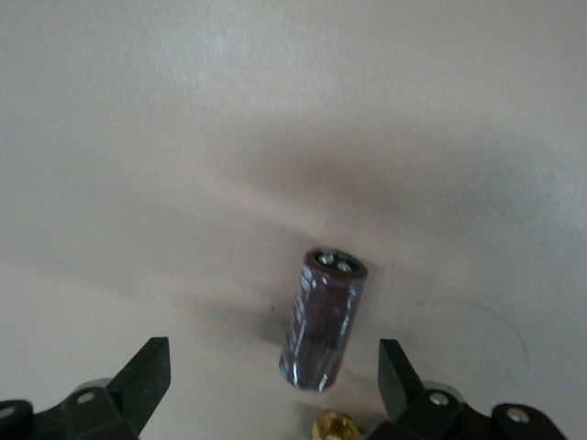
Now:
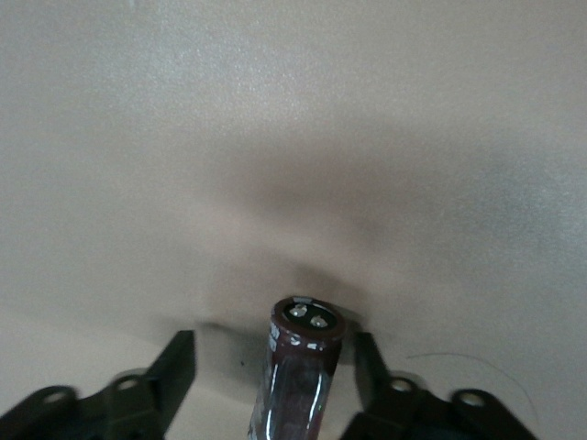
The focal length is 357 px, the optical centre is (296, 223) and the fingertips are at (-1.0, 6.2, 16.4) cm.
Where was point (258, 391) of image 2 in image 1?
[288, 330]
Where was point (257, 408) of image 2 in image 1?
[288, 342]
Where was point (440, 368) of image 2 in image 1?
[447, 313]
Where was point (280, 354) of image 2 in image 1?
[311, 293]
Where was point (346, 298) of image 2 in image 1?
[367, 252]
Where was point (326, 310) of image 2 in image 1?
[349, 260]
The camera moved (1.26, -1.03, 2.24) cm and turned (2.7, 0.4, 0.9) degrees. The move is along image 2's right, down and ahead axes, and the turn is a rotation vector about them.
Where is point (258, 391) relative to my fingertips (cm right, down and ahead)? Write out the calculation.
Match in image 1: (288, 330)
Lens distortion: small
With the camera's turn undone = (288, 330) rotated by (-2.7, -0.4, -0.9) degrees = (287, 349)
Parallax in y = 349 - 391 = -42 px
Pixels from centre = 349 - 223 = 126 px
Depth = (focal length * move down - pixels from centre * move ahead) / parallax = (357 * (-1.03) - 126 * 2.24) / (-42) = (-367.71 - 282.24) / (-42) = -649.95 / (-42) = 15.5 cm
Right of the camera = (x - centre x) * depth / focal length = (258 - 296) * 15.5 / 357 = -1.6 cm
Down from the camera = (y - centre y) * depth / focal length = (391 - 223) * 15.5 / 357 = 7.3 cm
Offset = (right, down, depth) - fingertips = (-1.6, 7.3, 15.5) - (-1.0, 6.2, 16.4) = (-0.6, 1.1, -0.9) cm
Between the fingers? maybe
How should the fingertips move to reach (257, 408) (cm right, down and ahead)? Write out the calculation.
Match in image 1: (288, 342)
Lens distortion: small
With the camera's turn undone = (288, 342) rotated by (-2.7, -0.4, -0.9) degrees = (287, 361)
Parallax in y = 361 - 408 = -47 px
Pixels from centre = 361 - 223 = 138 px
Depth = (focal length * move down - pixels from centre * move ahead) / parallax = (357 * (-1.03) - 138 * 2.24) / (-47) = (-367.71 - 309.12) / (-47) = -676.83 / (-47) = 14.4 cm
Right of the camera = (x - centre x) * depth / focal length = (257 - 296) * 14.4 / 357 = -1.6 cm
Down from the camera = (y - centre y) * depth / focal length = (408 - 223) * 14.4 / 357 = 7.5 cm
Offset = (right, down, depth) - fingertips = (-1.6, 7.5, 14.4) - (-1.0, 6.2, 16.4) = (-0.6, 1.3, -2.0) cm
Between the fingers? maybe
